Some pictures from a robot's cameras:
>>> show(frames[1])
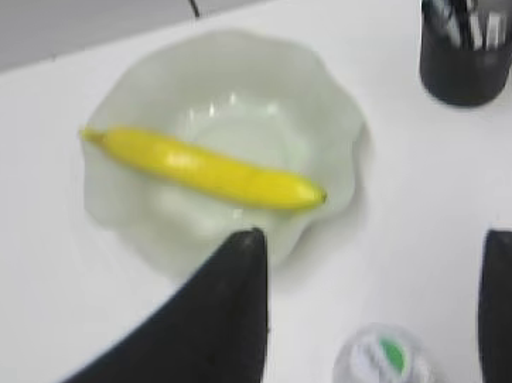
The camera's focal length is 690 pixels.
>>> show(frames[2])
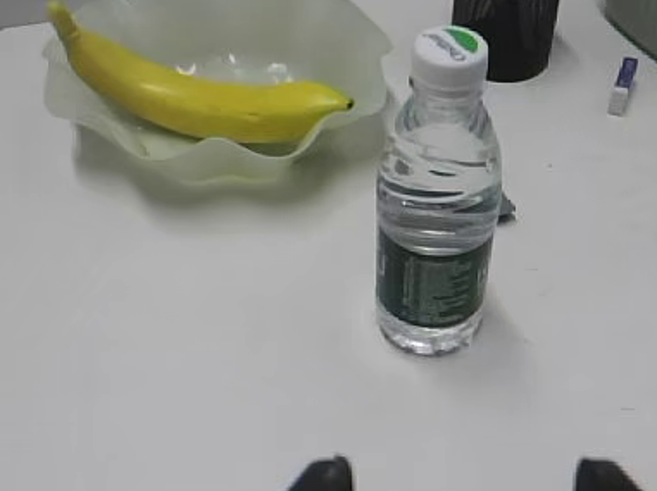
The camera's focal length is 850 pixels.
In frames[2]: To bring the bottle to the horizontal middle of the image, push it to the left.
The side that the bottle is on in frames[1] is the right.
